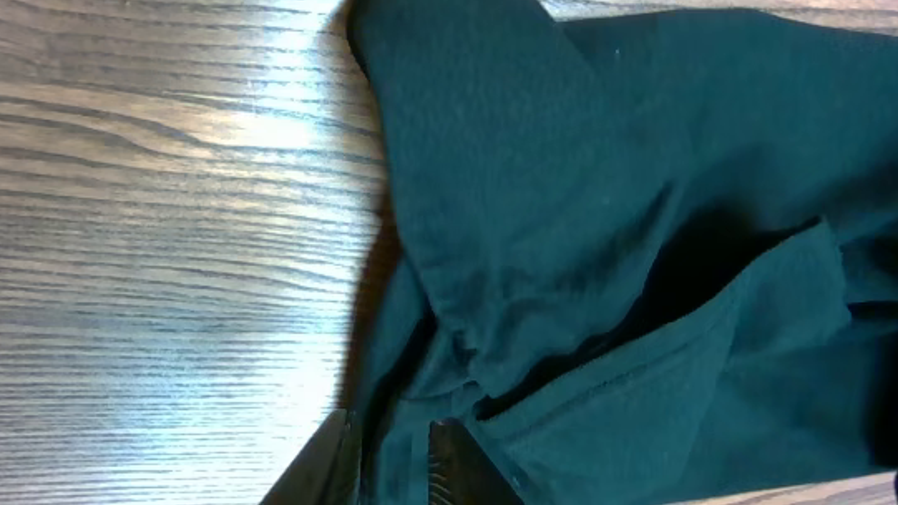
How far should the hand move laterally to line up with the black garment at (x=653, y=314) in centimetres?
10.3 cm right

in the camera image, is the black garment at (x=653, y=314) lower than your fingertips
no

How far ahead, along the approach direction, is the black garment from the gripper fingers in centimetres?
11.2 cm

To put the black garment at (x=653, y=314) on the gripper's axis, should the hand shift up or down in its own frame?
down

